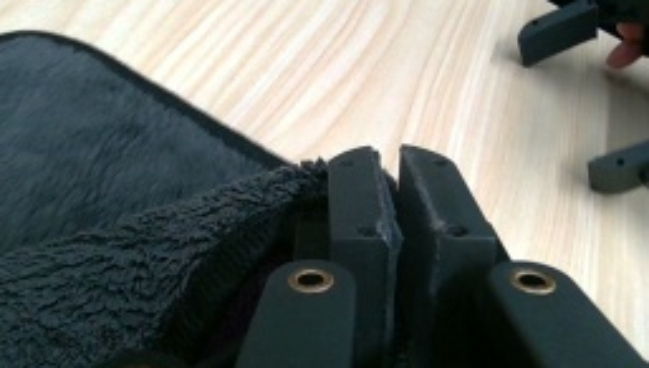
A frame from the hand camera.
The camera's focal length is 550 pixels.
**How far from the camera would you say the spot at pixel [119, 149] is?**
17.3 centimetres

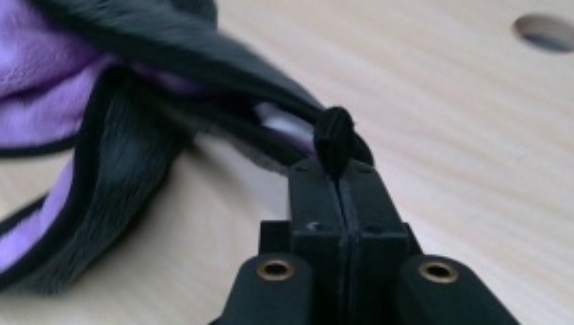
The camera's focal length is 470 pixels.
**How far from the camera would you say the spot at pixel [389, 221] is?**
7.9 centimetres

